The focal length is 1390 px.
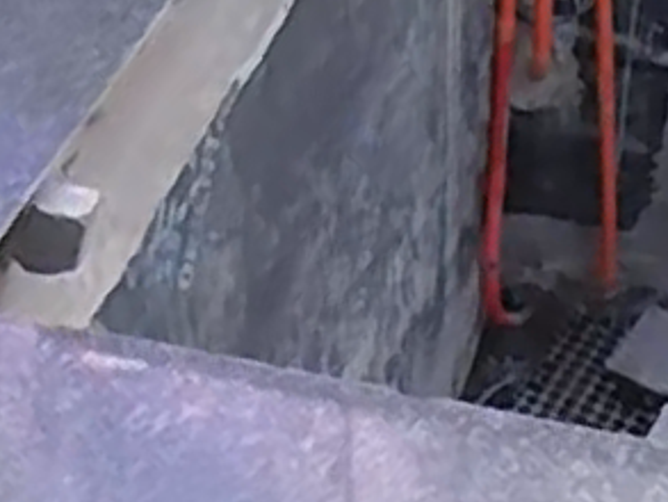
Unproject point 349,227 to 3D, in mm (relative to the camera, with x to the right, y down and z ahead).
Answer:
(14, -21, 1232)

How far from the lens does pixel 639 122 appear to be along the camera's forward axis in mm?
1774

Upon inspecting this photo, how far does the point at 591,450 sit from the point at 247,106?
1.653 ft

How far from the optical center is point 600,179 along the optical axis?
1859mm

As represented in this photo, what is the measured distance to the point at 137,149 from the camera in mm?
754

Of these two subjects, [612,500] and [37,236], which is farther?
[37,236]

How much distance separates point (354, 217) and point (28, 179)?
0.705 metres

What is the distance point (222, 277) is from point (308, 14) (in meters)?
0.206

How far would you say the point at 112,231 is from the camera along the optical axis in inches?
28.84

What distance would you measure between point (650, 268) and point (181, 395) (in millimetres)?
1540

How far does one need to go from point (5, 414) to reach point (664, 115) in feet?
4.601

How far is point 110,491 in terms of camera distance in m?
0.444

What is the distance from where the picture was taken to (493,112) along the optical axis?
1771 mm

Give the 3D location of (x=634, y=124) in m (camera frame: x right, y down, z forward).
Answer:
(0.389, -0.163, 1.775)

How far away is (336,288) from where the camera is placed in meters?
1.226

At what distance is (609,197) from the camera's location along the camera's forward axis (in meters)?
1.868

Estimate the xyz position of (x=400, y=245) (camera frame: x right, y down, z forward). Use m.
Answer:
(0.068, -0.006, 1.431)

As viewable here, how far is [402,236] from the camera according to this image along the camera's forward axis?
4.677 feet

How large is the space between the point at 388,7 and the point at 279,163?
27.7 cm
